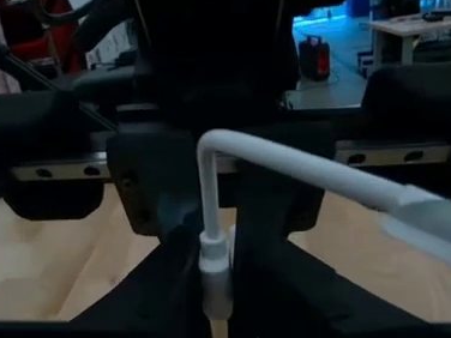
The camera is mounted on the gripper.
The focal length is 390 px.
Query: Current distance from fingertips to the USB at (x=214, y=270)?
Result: ~1.7 centimeters.
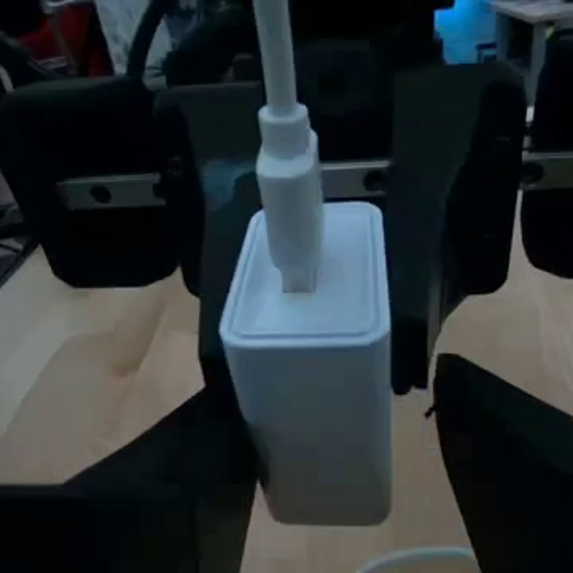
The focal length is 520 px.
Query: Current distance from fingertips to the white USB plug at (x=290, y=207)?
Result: ~5.1 centimeters.
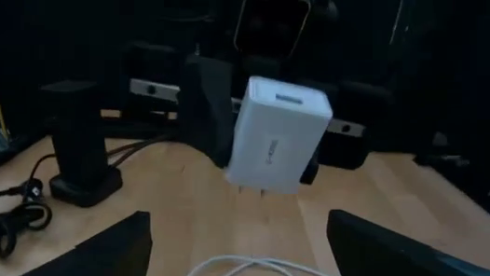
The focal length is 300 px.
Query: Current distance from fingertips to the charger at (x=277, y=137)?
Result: ~4.7 centimeters.
